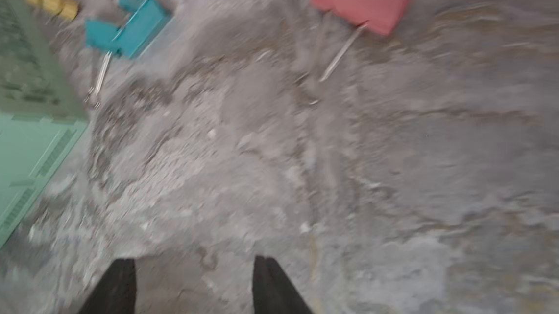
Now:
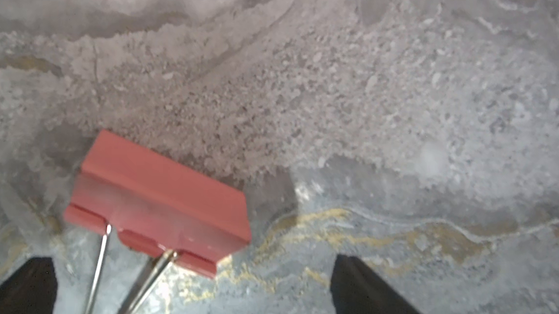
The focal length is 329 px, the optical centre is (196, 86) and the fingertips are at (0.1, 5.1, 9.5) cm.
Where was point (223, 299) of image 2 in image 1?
[395, 65]
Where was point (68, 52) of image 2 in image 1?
out of view
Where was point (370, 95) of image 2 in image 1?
out of view
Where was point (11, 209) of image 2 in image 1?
[284, 11]
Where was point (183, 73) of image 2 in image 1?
out of view
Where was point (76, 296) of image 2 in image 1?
[307, 56]
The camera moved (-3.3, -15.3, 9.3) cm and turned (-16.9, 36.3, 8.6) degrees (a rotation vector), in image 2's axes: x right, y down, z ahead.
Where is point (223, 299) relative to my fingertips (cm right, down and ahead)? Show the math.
In image 1: (395, 65)
Lens distortion: small
Corrected for the turn = (395, 65) rotated by (16.9, -36.3, -8.6) degrees = (159, -42)
Shift in y = -42 - 299 = -341 px
Pixels from centre = -42 - 86 = -128 px
Depth = (focal length * move down - pixels from centre * move ahead) / shift = (329 * (-15.3) - (-128) * 9.3) / (-341) = (-5033.7 - (-1190.4)) / (-341) = -3843.3 / (-341) = 11.3 cm
Right of the camera ≈ 0.9 cm
Down from the camera ≈ 6.8 cm
From the fingertips = (right, down, depth) - fingertips = (0.9, 6.8, 11.3) - (0.1, 5.1, 9.5) = (0.8, 1.7, 1.8) cm
Between the fingers? no
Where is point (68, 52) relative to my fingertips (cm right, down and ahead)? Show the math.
In image 1: out of view, so can't triangulate
Depth ≈ 10.2 cm
Right of the camera = (x - centre x) * depth / focal length = (68 - 196) * 10.2 / 329 = -4.0 cm
Down from the camera = (y - centre y) * depth / focal length = (52 - 86) * 10.2 / 329 = -1.1 cm
From the fingertips = (right, down, depth) - fingertips = (-4.0, -1.1, 10.2) - (0.1, 5.1, 9.5) = (-4.1, -6.2, 0.7) cm
Between the fingers? no
